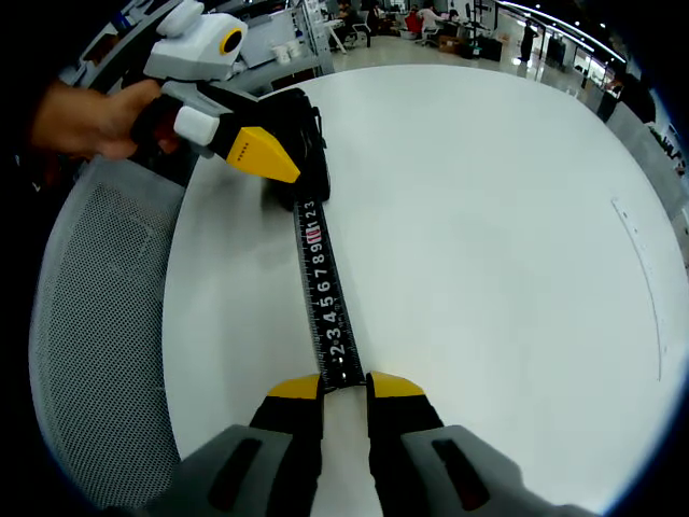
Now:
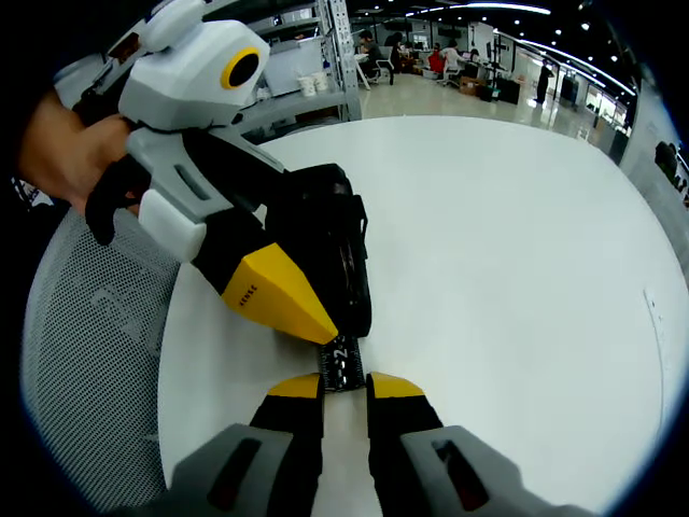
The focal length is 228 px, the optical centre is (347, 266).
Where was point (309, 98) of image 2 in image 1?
[284, 64]
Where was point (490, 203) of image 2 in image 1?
[435, 119]
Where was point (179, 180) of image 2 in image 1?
[200, 101]
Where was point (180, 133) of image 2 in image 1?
[195, 82]
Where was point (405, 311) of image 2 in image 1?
[358, 185]
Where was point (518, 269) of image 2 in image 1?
[458, 158]
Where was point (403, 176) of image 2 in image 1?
[361, 107]
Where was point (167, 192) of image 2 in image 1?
[195, 105]
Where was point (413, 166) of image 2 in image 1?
[370, 100]
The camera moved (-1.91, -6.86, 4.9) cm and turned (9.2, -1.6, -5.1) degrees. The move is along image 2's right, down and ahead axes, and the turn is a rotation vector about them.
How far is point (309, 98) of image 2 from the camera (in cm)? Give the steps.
In image 1: (284, 64)
Lens distortion: too large to triangulate
Estimated depth ≈ 68.9 cm
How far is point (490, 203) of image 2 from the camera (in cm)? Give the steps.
In image 1: (435, 119)
Lens distortion: too large to triangulate
Estimated depth ≈ 19.9 cm
